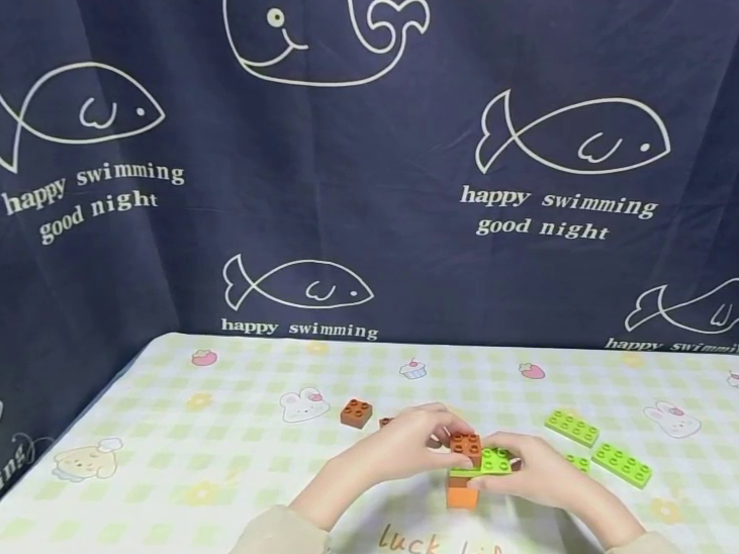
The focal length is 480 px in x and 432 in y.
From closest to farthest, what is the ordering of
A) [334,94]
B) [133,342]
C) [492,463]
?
1. [492,463]
2. [334,94]
3. [133,342]

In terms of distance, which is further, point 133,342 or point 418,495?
point 133,342

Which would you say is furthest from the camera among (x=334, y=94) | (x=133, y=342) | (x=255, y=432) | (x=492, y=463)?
(x=133, y=342)

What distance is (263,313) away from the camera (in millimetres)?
804

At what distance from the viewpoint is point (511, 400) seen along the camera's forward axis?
0.66 m

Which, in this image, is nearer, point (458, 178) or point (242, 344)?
point (458, 178)

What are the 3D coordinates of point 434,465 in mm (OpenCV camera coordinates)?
(63, 199, 452)

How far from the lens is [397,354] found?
77.4cm

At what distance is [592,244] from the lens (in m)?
0.63

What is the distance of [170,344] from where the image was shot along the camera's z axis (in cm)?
81.8

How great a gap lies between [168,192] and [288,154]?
0.20 meters

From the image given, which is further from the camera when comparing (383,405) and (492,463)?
(383,405)

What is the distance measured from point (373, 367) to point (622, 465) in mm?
375

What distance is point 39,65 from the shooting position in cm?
57.4

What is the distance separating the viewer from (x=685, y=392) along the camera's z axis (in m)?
0.66

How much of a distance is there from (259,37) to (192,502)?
573mm

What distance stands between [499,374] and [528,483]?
28.2 centimetres

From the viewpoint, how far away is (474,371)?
2.370 feet

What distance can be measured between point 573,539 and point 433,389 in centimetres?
27.8

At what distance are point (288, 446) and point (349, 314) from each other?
24.6 cm

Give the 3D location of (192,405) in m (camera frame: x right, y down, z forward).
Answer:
(-0.236, 0.193, 0.682)

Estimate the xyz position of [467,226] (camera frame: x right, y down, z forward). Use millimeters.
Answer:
(137, -77, 646)

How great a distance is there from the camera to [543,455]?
0.45 meters
